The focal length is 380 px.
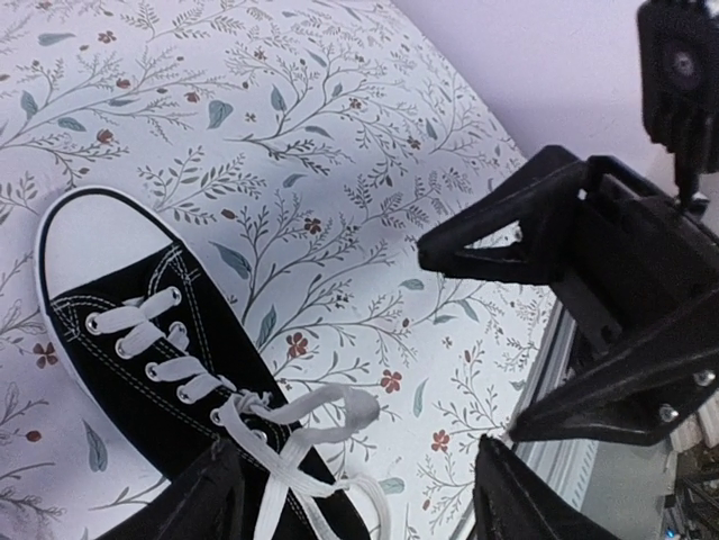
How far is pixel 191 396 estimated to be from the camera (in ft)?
0.465

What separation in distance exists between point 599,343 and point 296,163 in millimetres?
239

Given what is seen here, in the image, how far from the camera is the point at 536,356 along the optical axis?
370 mm

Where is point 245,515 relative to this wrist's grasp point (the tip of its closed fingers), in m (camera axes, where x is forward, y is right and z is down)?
(0.048, -0.050, 0.060)

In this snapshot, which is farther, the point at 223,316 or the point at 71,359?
the point at 223,316

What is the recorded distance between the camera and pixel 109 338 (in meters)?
0.139

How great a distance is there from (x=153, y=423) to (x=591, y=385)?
164 millimetres

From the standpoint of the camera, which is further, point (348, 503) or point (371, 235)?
point (371, 235)

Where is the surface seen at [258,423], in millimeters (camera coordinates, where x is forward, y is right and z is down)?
(146, -41, 66)

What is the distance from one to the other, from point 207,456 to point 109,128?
228 millimetres

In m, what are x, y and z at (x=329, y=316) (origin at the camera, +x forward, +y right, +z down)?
(0.252, -0.018, 0.034)

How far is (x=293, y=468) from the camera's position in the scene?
0.461ft

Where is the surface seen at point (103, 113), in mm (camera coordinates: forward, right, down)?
(209, -173, -104)

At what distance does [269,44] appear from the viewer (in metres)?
0.329

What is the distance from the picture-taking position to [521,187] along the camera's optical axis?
13.5 centimetres

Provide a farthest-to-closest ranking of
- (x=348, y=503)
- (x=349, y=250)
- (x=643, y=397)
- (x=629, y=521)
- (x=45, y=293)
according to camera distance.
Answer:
(x=629, y=521)
(x=349, y=250)
(x=348, y=503)
(x=45, y=293)
(x=643, y=397)

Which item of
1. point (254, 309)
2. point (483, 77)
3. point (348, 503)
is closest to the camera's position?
point (348, 503)

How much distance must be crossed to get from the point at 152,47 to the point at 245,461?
0.307 m

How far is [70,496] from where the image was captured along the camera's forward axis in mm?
125

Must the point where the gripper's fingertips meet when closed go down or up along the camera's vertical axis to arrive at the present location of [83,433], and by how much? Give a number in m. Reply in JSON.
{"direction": "down", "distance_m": 0.031}

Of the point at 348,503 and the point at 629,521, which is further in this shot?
the point at 629,521

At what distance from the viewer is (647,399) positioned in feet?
0.320

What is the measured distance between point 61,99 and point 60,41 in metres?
0.069

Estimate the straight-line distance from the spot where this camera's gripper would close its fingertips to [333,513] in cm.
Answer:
10.2

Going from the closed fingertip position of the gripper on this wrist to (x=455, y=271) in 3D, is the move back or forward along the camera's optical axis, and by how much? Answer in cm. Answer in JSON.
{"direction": "forward", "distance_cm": 5.6}

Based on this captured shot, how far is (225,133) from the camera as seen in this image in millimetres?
260

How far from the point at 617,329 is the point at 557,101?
1.755ft
